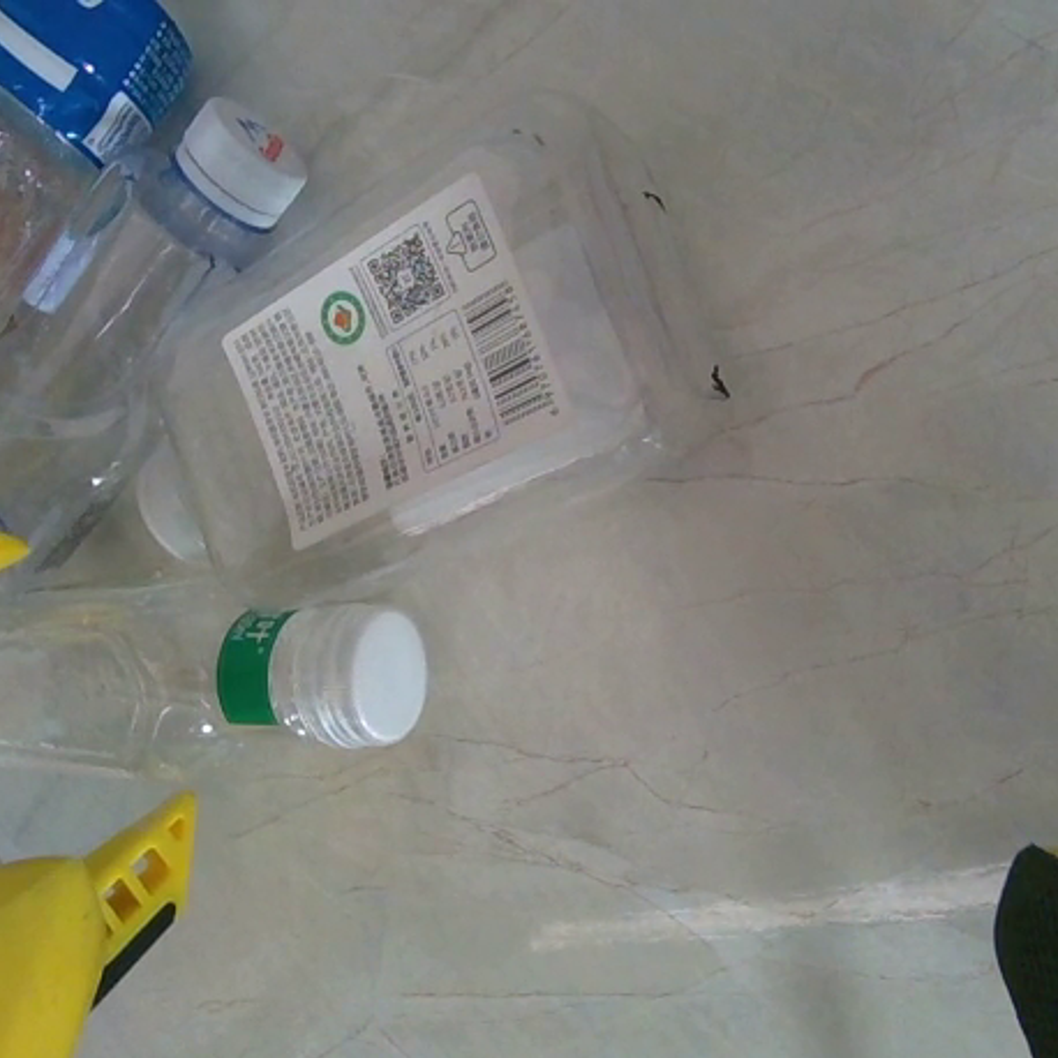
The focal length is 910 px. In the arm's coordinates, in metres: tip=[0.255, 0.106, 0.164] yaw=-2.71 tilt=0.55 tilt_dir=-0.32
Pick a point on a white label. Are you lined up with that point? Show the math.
White label: pixel (398, 370)
Where the gripper would land: (795, 640)
Offset right in the image: about -0.084 m
Offset up in the image: about 0.068 m
Image right, in the arm's axes = (cos(yaw), sin(yaw)) = (cos(-2.71), sin(-2.71)) = (-0.908, -0.418)
Image up, in the arm's axes = (-sin(yaw), cos(yaw)) = (0.418, -0.908)
Move = offset right * image right + offset up * image up = -0.084 * (-0.908, -0.418) + 0.068 * (0.418, -0.908) = (0.105, -0.027) m
Target = tip + move = (0.255, 0.106) + (0.105, -0.027) = (0.360, 0.079) m
Distance to move = sqrt(0.105^2 + (-0.027)^2) = 0.108 m
Lined up (within 0.02 m)? 0.108 >= 0.02, so no
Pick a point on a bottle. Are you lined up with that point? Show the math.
Bottle: pixel (54, 426)
Where the gripper would land: (795, 640)
Offset right in the image: about -0.216 m
Offset up in the image: about 0.061 m
Image right, in the arm's axes = (cos(yaw), sin(yaw)) = (cos(-2.71), sin(-2.71)) = (-0.908, -0.418)
Image up, in the arm's axes = (-sin(yaw), cos(yaw)) = (0.418, -0.908)
Move = offset right * image right + offset up * image up = -0.216 * (-0.908, -0.418) + 0.061 * (0.418, -0.908) = (0.222, 0.035) m
Target = tip + move = (0.255, 0.106) + (0.222, 0.035) = (0.477, 0.141) m
Distance to move = sqrt(0.222^2 + 0.035^2) = 0.225 m
Lined up (within 0.02 m)? 0.225 >= 0.02, so no
